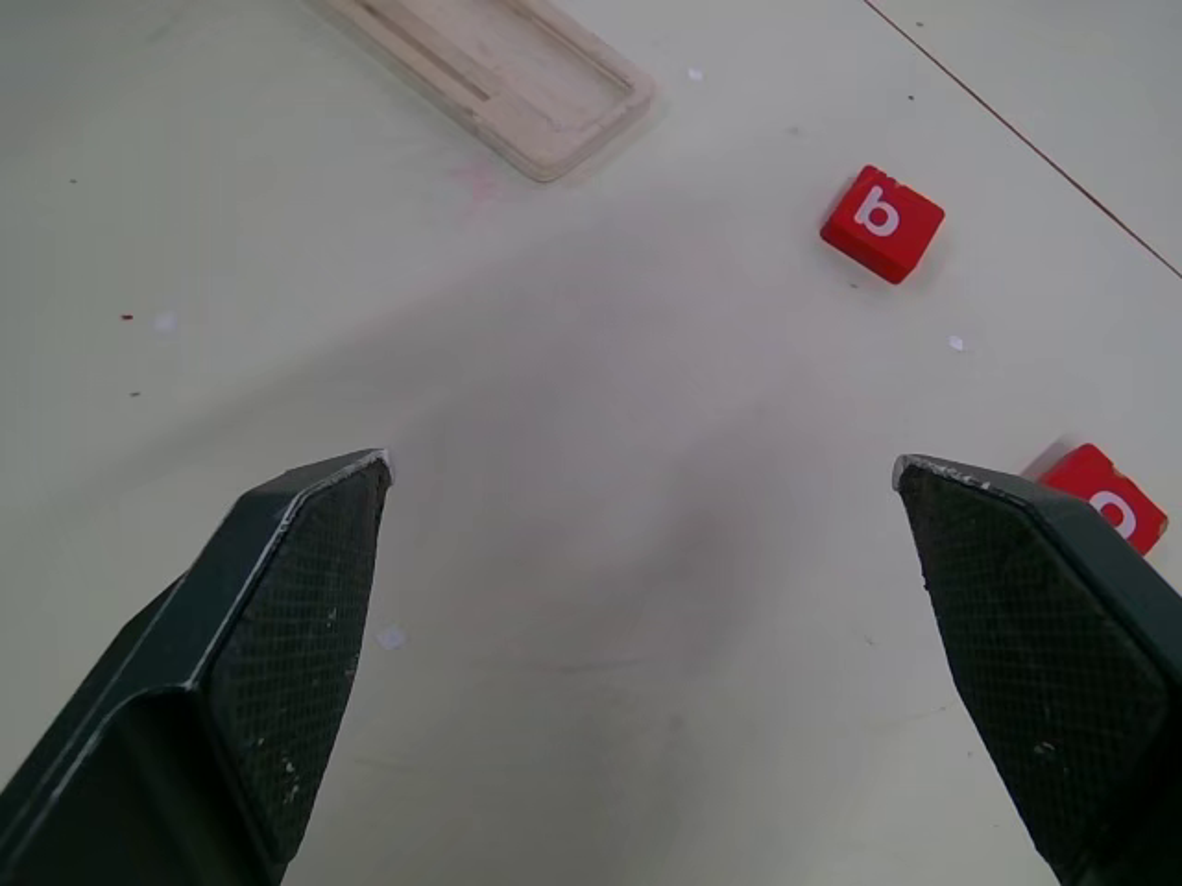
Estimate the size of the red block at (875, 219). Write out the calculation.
Physical span ≈ 3.0 cm
Edge pixels: (843, 199), (924, 250)
Apparent span = √((924 − 843)² + (250 − 199)²) = 96 px
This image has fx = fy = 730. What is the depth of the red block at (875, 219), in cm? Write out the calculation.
Distance from the camera = focal length × physical span / apparent span = 730 × 3.0 / 96 = 22.8 cm
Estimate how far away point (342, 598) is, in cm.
8.3
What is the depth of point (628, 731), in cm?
15.7
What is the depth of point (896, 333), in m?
0.220
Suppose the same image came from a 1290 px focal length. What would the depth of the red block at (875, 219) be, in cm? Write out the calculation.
Distance from the camera = focal length × physical span / apparent span = 1290 × 3.0 / 96 = 40.3 cm
